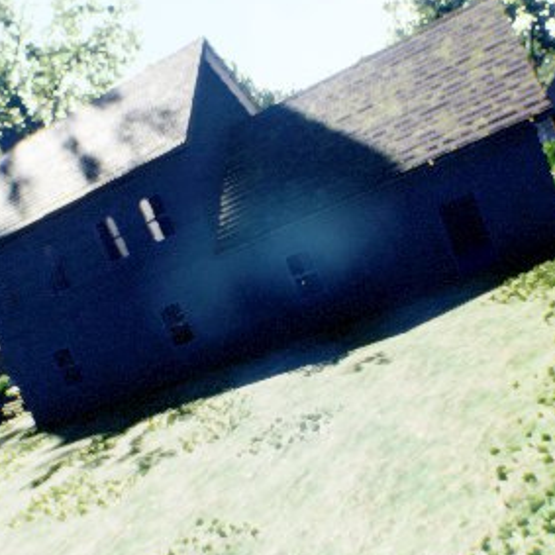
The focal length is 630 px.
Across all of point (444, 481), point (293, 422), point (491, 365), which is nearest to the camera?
point (444, 481)

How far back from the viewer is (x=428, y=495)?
19.7 feet

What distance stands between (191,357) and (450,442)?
15423 mm

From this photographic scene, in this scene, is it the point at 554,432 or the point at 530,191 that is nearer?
the point at 554,432

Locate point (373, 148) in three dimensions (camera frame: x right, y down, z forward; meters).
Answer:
(2.96, -3.90, 19.32)

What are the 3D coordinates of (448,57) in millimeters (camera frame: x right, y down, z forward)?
(5447, -6919, 20221)

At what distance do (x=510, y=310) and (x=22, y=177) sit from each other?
814 inches

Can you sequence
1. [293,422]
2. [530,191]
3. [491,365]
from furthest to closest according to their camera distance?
1. [530,191]
2. [293,422]
3. [491,365]

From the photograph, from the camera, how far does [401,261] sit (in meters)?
18.6

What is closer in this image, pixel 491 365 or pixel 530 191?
pixel 491 365

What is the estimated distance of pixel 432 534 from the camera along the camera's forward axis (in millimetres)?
5263

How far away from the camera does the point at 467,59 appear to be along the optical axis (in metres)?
19.6

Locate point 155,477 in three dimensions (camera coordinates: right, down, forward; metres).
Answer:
(-2.08, 3.46, 10.68)

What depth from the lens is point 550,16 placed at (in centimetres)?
4409

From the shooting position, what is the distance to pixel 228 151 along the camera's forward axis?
24.0 m

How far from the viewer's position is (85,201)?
70.3 feet

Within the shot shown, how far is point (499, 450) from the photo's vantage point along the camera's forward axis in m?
6.25

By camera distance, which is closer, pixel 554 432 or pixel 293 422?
pixel 554 432

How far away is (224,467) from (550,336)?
538 centimetres

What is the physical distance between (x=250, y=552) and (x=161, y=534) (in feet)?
6.55

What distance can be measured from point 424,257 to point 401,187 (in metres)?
2.16

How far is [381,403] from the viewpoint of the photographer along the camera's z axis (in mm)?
9545

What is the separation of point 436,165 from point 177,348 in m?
10.5
